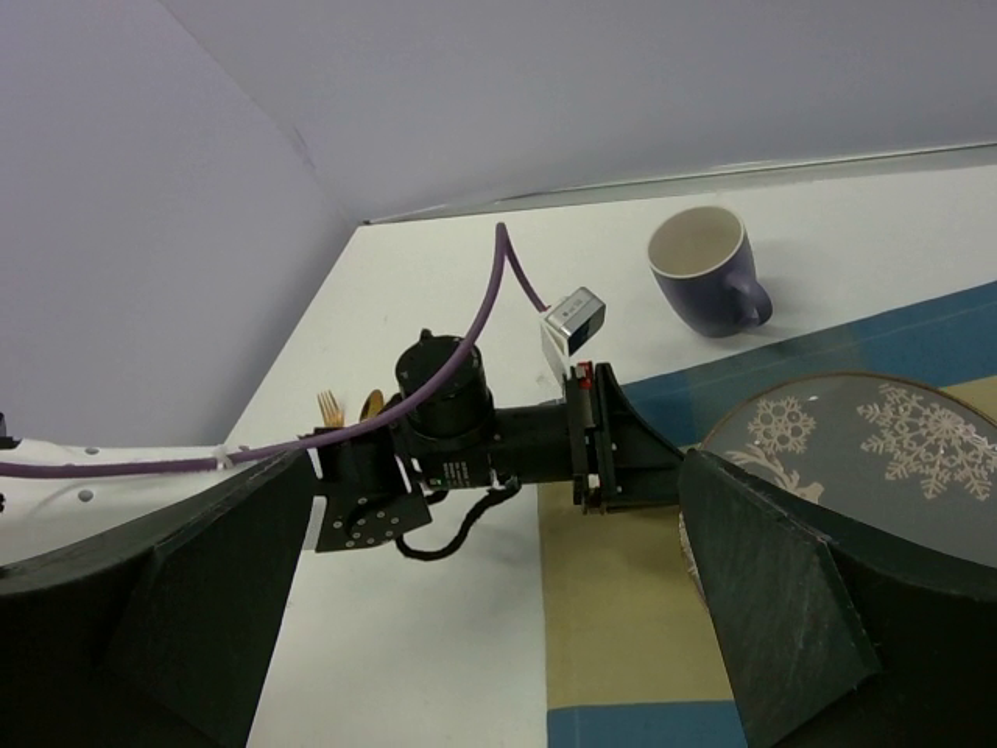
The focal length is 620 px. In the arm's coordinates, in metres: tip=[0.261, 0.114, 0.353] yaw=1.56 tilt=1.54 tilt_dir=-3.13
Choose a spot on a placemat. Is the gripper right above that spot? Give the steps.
Placemat: pixel (634, 666)
Going straight down, the gripper lands at: (758, 707)
Offset right in the picture ≈ -0.077 m
Offset up in the picture ≈ 0.033 m
Picture right, in the arm's axes = (cos(yaw), sin(yaw)) = (cos(1.56), sin(1.56)) = (0.011, 1.000)
Picture up, in the arm's axes = (-sin(yaw), cos(yaw)) = (-1.000, 0.011)
Move = offset right × picture right + offset up × picture up = -0.077 × (0.011, 1.000) + 0.033 × (-1.000, 0.011) = (-0.034, -0.077) m
Goal = tip + move = (0.261, 0.114) + (-0.034, -0.077) = (0.227, 0.037) m
Distance to move = √((-0.034)² + (-0.077)²) = 0.084 m
Lined up (within 0.02 m)? 0.084 ≥ 0.02, so no
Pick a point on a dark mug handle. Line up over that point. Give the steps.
Dark mug handle: pixel (753, 299)
Going straight down, the gripper lands at: (758, 707)
Offset right in the picture ≈ 0.075 m
Offset up in the picture ≈ 0.263 m
Picture right, in the arm's axes = (cos(yaw), sin(yaw)) = (cos(1.56), sin(1.56)) = (0.011, 1.000)
Picture up, in the arm's axes = (-sin(yaw), cos(yaw)) = (-1.000, 0.011)
Move = offset right × picture right + offset up × picture up = 0.075 × (0.011, 1.000) + 0.263 × (-1.000, 0.011) = (-0.262, 0.078) m
Goal = tip + move = (0.261, 0.114) + (-0.262, 0.078) = (-0.001, 0.192) m
Distance to move = √((-0.262)² + 0.078²) = 0.273 m
Lined up before moving (within 0.02 m)? 0.273 ≥ 0.02, so no
